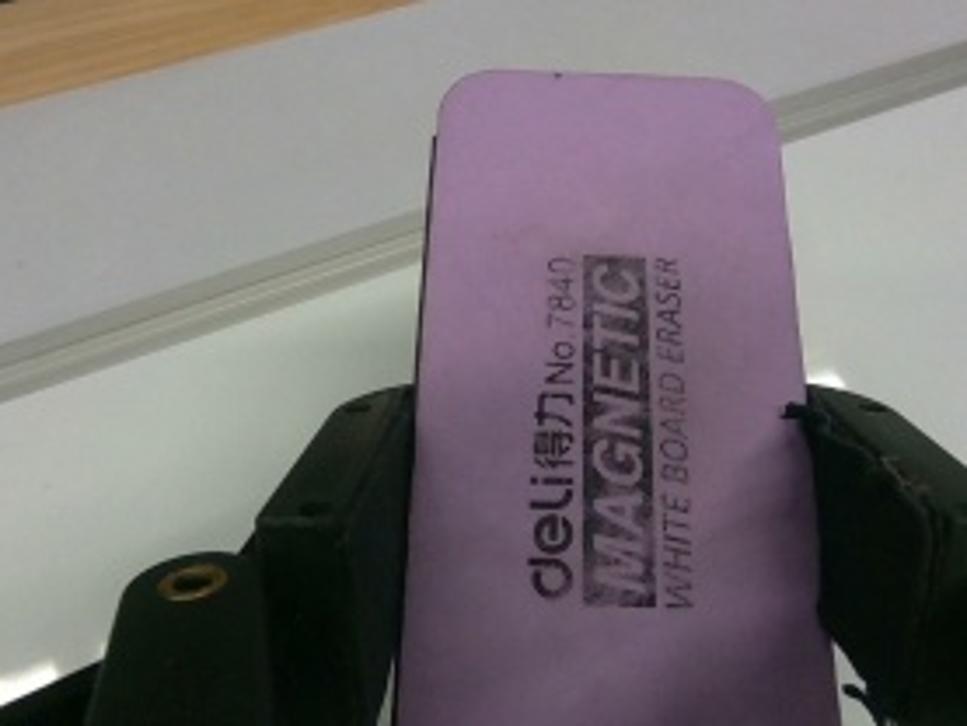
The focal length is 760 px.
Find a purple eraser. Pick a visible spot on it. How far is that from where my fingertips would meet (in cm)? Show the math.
Where the fingertips would meet: pixel (598, 469), depth ≈ 11.4 cm
Purple eraser: pixel (619, 685), depth ≈ 7.8 cm
Ahead = object depth - fingertip depth = 7.8 - 11.4 = -3.6 cm
Right of the fingertips ≈ -0.1 cm
Down from the fingertips ≈ 2.0 cm
Straight-line distance = √(ahead² + right² + down²) = √((-3.6)² + (-0.1)² + 2.0²) = 4.1 cm
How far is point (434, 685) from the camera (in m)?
0.078
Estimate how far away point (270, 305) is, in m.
0.207
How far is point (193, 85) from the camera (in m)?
0.263
